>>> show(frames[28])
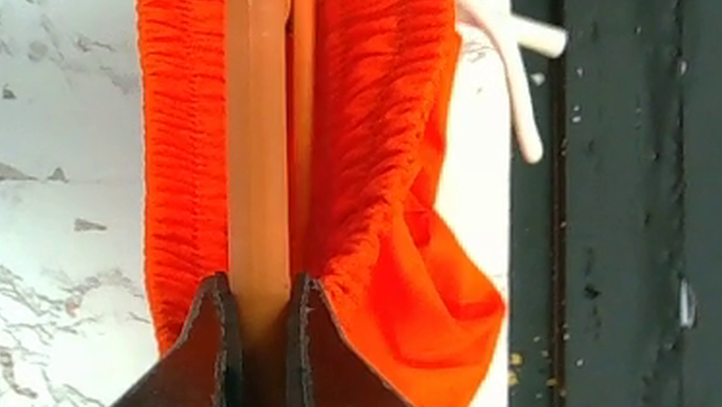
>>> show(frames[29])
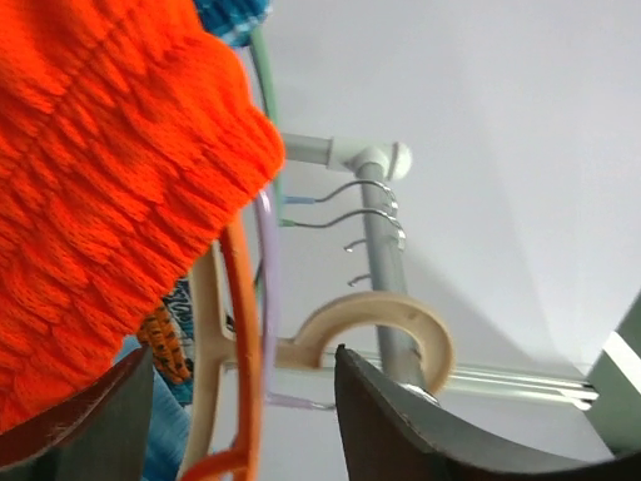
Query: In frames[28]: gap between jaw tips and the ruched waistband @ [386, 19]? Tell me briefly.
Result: Around 8.0 cm to the ruched waistband @ [386, 19].
